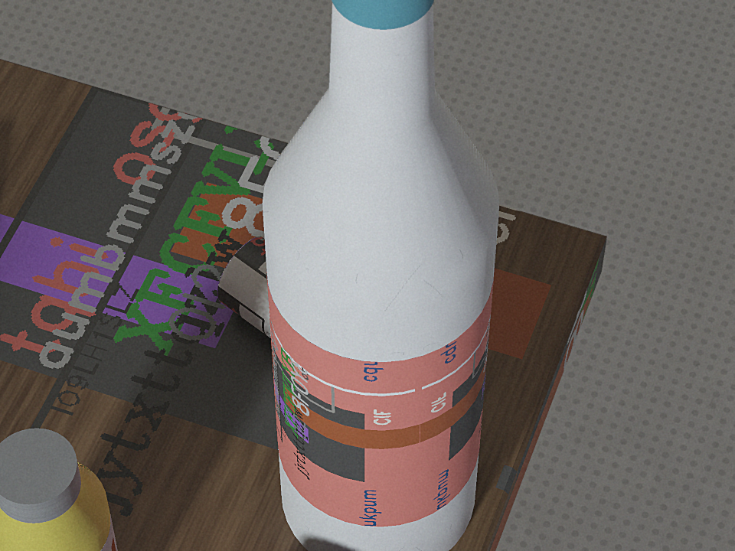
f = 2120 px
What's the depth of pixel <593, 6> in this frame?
about 180.0 cm
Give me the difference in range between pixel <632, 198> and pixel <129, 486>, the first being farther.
about 84.7 cm
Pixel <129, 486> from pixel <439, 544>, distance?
about 12.5 cm
